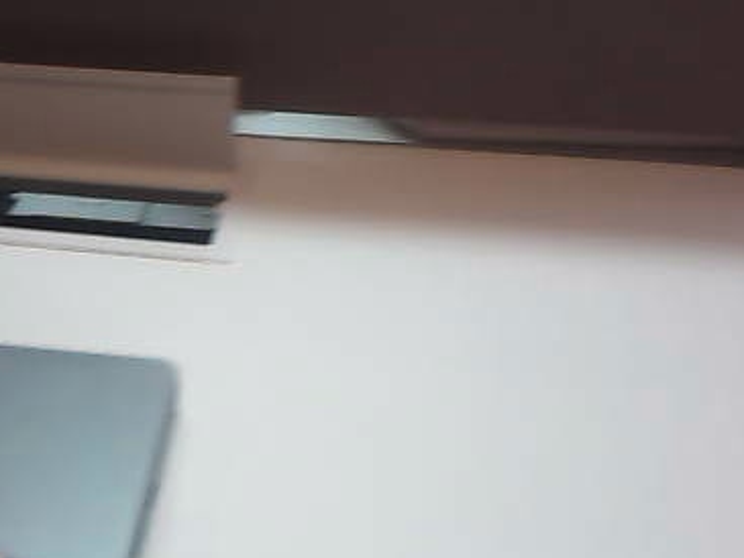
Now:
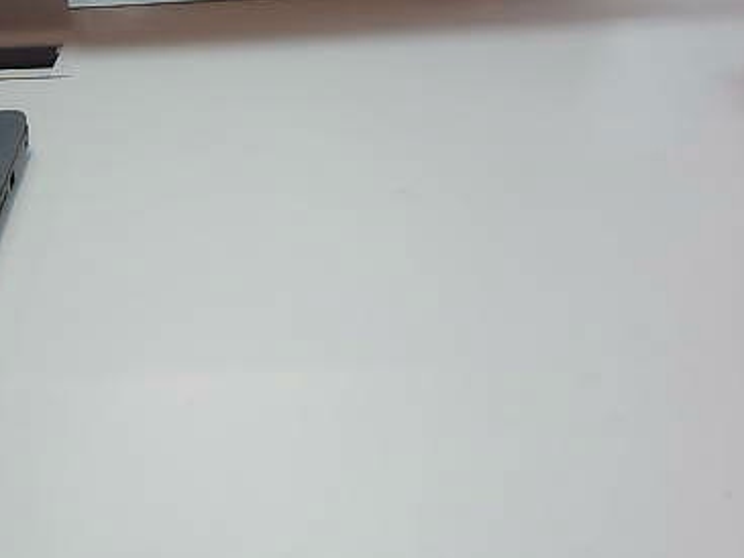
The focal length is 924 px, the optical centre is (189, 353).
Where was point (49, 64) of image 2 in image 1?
[207, 238]
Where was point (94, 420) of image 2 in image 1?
out of view
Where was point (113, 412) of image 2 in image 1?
out of view
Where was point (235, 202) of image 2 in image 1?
out of view
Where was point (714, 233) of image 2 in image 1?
out of view
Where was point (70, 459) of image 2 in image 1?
out of view
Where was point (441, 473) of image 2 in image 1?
out of view
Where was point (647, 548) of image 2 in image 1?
out of view
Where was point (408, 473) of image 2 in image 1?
out of view
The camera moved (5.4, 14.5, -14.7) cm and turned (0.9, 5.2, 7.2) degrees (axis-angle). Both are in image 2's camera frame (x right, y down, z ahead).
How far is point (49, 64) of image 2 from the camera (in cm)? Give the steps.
Match in image 1: (207, 238)
Lens distortion: small
Without the rotation = (207, 238) rotated by (-0.9, -5.2, -7.2) degrees = (110, 256)
Shift in y = 256 - 64 = 192 px
Pixels from centre = 256 - 353 = -97 px
Depth = (focal length * move down - pixels from centre * move ahead) / shift = (924 * 14.5 - (-97) * (-14.7)) / 192 = (13398 - 1425.9) / 192 = 11972.1 / 192 = 62.4 cm
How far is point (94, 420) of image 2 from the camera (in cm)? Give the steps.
Match in image 1: out of view, so can't triangulate
Depth by eye: about 32.9 cm
